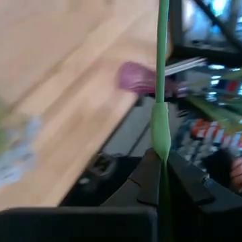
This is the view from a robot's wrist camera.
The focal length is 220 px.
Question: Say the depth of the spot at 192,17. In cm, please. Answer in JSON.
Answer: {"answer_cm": 68.1}

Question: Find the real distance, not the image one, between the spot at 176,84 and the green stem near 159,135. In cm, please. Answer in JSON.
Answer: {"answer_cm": 39.1}

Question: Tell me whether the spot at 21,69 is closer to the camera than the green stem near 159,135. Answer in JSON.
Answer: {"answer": false}

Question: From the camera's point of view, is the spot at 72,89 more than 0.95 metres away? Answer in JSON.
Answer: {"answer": false}

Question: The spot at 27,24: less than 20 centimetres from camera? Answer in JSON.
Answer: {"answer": false}

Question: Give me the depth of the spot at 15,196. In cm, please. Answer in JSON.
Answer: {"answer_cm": 37.6}

